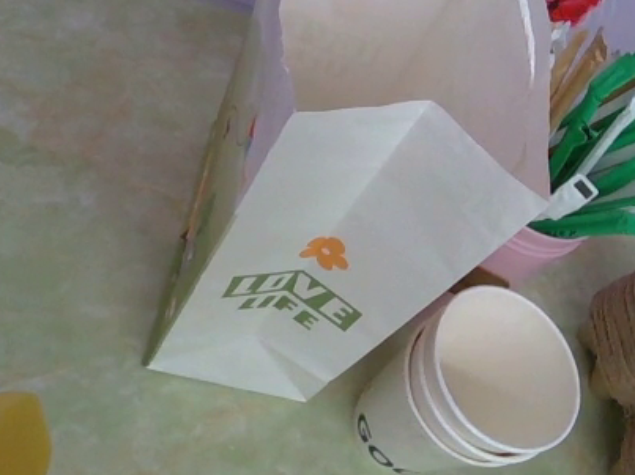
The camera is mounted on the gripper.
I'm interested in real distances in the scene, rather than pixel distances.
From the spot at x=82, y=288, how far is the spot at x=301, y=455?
Somewhere around 17.8 cm.
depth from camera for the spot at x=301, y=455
Looks like 40.7 cm.
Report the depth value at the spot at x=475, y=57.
Depth: 31.1 cm.
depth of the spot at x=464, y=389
It's roughly 40.9 cm from the lens.
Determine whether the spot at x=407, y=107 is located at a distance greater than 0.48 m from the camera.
No.
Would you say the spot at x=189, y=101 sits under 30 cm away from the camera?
No.
